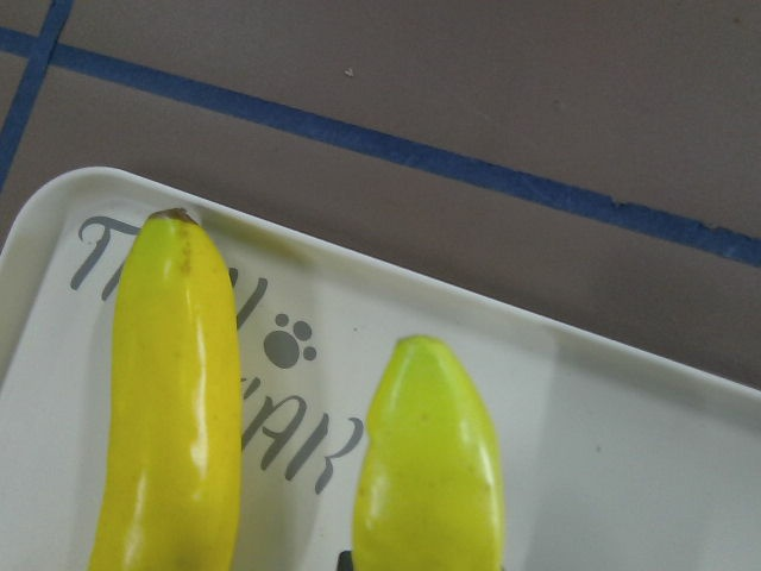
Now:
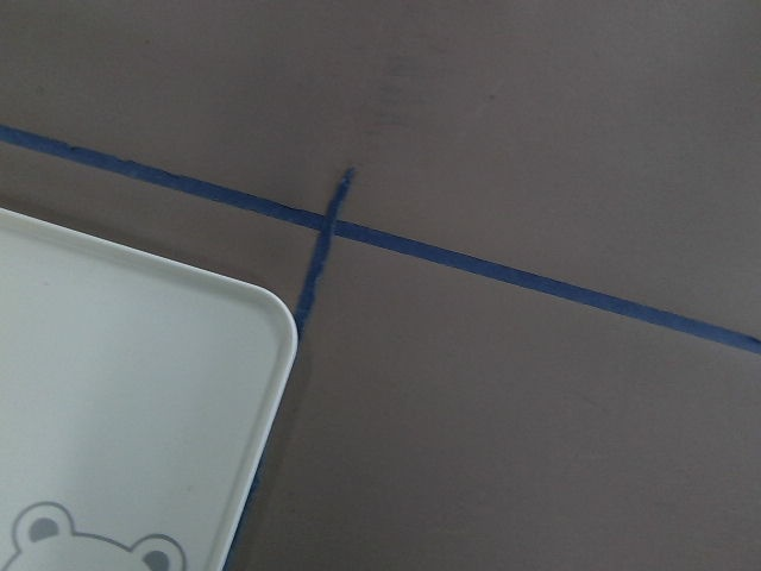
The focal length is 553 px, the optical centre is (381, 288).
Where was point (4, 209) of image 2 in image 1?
[530, 315]
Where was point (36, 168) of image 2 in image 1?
[568, 240]
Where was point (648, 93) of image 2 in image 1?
out of view
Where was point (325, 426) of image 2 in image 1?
out of view
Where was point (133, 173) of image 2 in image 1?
[743, 251]
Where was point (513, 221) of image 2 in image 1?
out of view
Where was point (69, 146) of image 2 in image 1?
[625, 204]
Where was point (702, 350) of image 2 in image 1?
out of view
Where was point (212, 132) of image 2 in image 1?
out of view
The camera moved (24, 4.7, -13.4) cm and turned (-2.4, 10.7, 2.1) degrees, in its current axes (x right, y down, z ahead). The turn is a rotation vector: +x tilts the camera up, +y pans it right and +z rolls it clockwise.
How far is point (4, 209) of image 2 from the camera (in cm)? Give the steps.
Match in image 1: (530, 315)
Lens distortion: small
With the camera's turn undone = (530, 315) rotated by (2.4, -10.7, -2.1) degrees = (424, 288)
Disparity in x = 424 - 4 = 420 px
Pixels from centre = 424 - 381 = 43 px
Depth = (focal length · move right - pixels from centre · move ahead) / disparity = (553 · 24 - 43 · (-13.4)) / 420 = (13272 - (-576.2)) / 420 = 13848.2 / 420 = 33.0 cm
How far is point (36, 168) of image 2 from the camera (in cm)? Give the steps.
Match in image 1: (568, 240)
Lens distortion: small
With the camera's turn undone = (568, 240) rotated by (2.4, -10.7, -2.1) degrees = (457, 214)
Disparity in x = 457 - 36 = 421 px
Pixels from centre = 457 - 381 = 76 px
Depth = (focal length · move right - pixels from centre · move ahead) / disparity = (553 · 24 - 76 · (-13.4)) / 421 = (13272 - (-1018.4)) / 421 = 14290.4 / 421 = 33.9 cm
